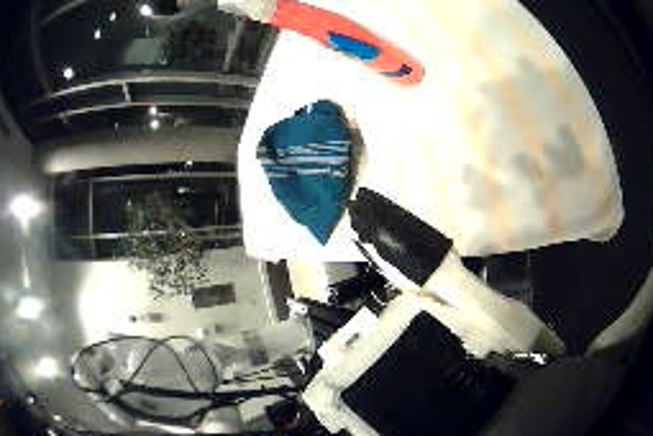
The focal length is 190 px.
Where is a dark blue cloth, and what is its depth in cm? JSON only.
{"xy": [306, 150], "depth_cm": 36.7}
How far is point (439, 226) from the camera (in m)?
0.234
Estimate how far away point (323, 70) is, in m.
0.451
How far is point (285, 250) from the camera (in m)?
0.697
